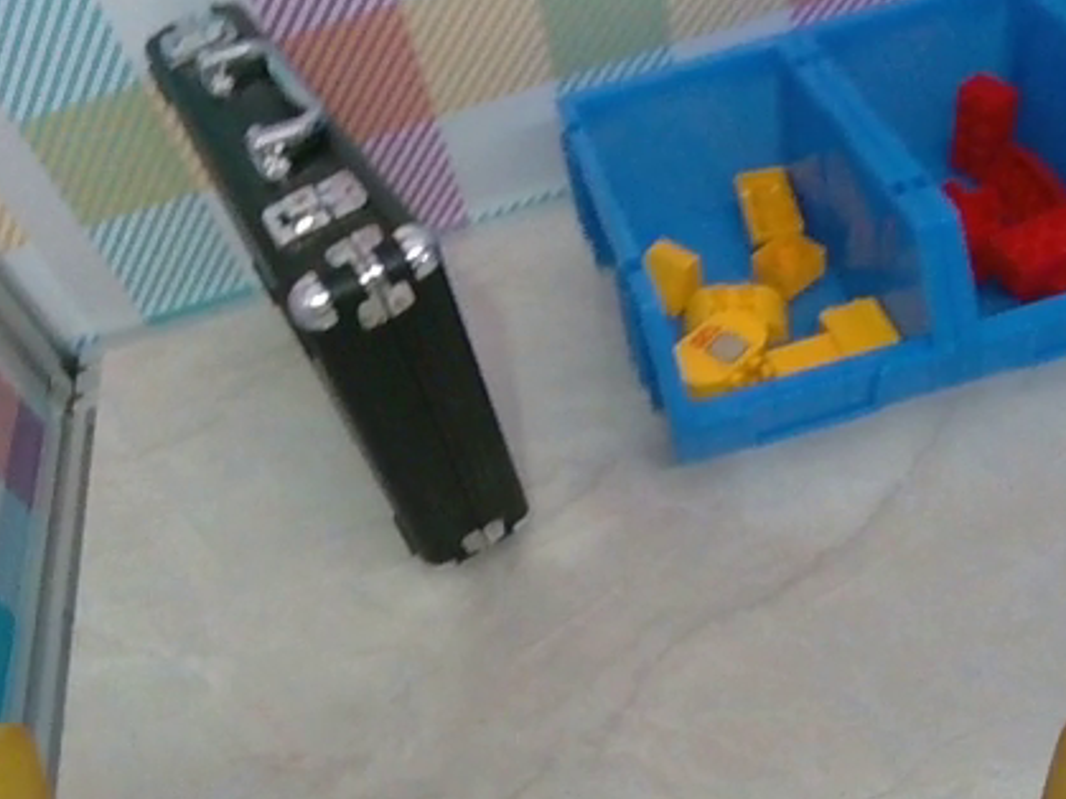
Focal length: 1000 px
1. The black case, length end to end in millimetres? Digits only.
326
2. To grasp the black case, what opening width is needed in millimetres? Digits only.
64
